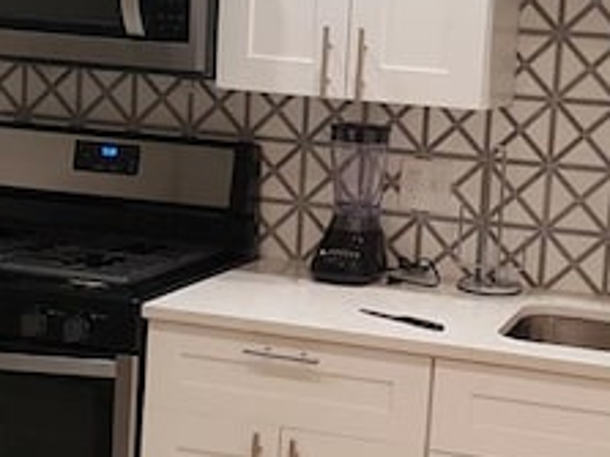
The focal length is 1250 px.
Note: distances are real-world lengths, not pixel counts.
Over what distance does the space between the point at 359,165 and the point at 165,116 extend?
0.54 metres

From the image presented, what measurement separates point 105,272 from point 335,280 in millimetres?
525

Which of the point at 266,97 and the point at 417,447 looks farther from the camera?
the point at 266,97

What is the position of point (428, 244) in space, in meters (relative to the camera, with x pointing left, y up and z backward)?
(-0.30, -0.04, -3.05)

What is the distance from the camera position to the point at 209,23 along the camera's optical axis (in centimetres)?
280

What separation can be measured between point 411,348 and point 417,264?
1.99ft

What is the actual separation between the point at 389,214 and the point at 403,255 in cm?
11

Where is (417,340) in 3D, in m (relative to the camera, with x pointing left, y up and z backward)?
(-0.22, -0.22, -2.46)

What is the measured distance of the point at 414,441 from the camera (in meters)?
2.48

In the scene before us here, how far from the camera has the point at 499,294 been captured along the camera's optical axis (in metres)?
2.88

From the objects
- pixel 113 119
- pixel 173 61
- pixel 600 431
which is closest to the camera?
pixel 600 431

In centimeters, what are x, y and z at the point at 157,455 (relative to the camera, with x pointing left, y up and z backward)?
(31, -47, -267)

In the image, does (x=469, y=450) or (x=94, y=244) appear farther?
(x=94, y=244)

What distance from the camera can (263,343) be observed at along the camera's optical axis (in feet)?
8.46

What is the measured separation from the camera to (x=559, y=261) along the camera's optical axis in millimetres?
2940

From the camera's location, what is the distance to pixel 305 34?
277 centimetres

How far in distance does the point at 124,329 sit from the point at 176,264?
0.91 feet

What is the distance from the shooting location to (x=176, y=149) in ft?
10.3

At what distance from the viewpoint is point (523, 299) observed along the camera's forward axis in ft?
9.40

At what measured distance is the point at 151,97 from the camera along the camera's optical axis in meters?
3.24

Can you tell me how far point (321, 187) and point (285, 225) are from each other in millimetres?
137

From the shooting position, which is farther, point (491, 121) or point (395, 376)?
point (491, 121)

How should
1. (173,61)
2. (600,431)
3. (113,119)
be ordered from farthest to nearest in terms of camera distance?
(113,119) > (173,61) > (600,431)
